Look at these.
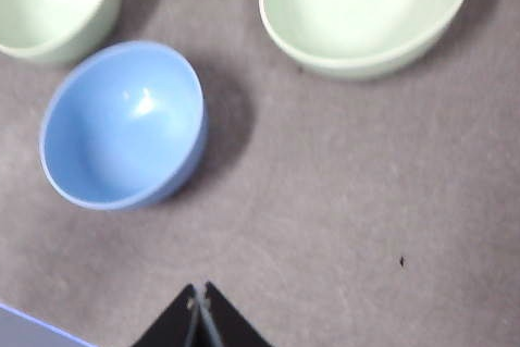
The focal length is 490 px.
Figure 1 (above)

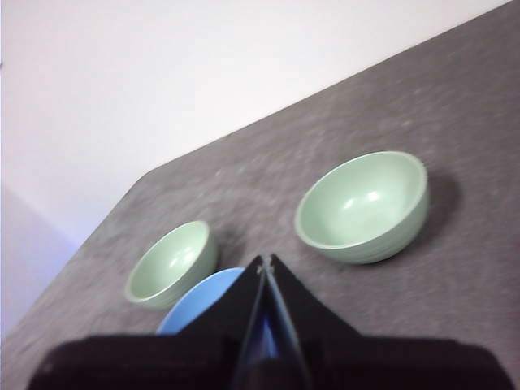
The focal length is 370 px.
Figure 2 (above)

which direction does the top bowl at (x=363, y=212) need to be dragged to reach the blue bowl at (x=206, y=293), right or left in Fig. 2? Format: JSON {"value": "left"}
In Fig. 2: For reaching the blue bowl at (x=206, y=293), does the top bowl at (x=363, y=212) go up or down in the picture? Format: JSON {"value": "down"}
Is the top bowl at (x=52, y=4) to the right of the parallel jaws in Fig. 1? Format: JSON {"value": false}
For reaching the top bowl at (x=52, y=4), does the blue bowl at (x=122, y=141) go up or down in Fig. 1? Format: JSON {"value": "up"}
